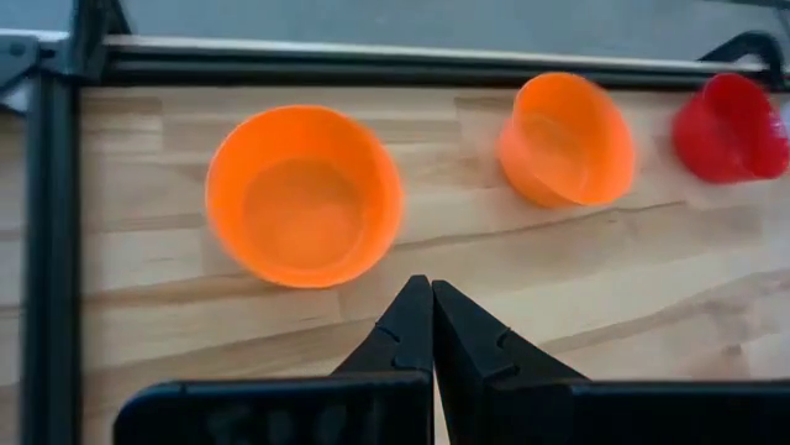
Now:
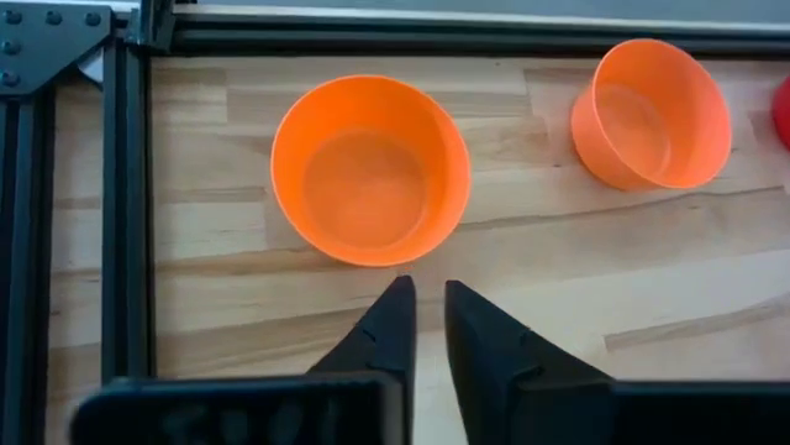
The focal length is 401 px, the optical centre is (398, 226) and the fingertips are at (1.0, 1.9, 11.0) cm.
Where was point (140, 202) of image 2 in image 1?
[67, 232]
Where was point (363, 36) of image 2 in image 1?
[299, 68]
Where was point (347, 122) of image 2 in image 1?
[283, 151]
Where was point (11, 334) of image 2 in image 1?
out of view
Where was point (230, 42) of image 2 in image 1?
[165, 73]
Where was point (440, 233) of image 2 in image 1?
[376, 253]
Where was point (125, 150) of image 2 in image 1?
[51, 180]
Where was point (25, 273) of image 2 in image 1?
out of view
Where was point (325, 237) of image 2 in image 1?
[264, 261]
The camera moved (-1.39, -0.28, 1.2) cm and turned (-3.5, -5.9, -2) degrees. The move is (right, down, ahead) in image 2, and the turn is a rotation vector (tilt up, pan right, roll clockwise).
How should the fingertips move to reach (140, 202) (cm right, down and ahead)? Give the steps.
Match in image 1: (67, 232)
Lens distortion: small
Corrected for the turn = (67, 232) rotated by (3.5, 5.9, 2) degrees = (131, 198)
Parallax in x = 131 - 140 = -9 px, too small to triangulate
Estimated depth ≈ 23.9 cm
Right of the camera ≈ -15.6 cm
Down from the camera ≈ -1.4 cm
Offset = (right, down, depth) - fingertips = (-15.6, -1.4, 23.9) - (1.0, 1.9, 11.0) = (-16.6, -3.3, 12.9) cm
If I closed now, would that point be between the fingertips? no
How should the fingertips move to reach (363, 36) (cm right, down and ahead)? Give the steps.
Match in image 1: (299, 68)
Lens distortion: small
Corrected for the turn = (299, 68) rotated by (3.5, 5.9, 2) degrees = (346, 40)
Parallax in x = 346 - 363 = -17 px
Pixels from centre = 346 - 398 = -52 px
Depth = (focal length * move right - pixels from centre * move ahead) / parallax = (401 * (-1.39) - (-52) * 1.2) / (-17) = (-557.39 - (-62.4)) / (-17) = -494.99 / (-17) = 29.1 cm
Right of the camera = (x - centre x) * depth / focal length = (363 - 398) * 29.1 / 401 = -2.5 cm
Down from the camera = (y - centre y) * depth / focal length = (36 - 226) * 29.1 / 401 = -13.8 cm
Offset = (right, down, depth) - fingertips = (-2.5, -13.8, 29.1) - (1.0, 1.9, 11.0) = (-3.5, -15.7, 18.1) cm
If I closed now, would that point be between the fingertips? no
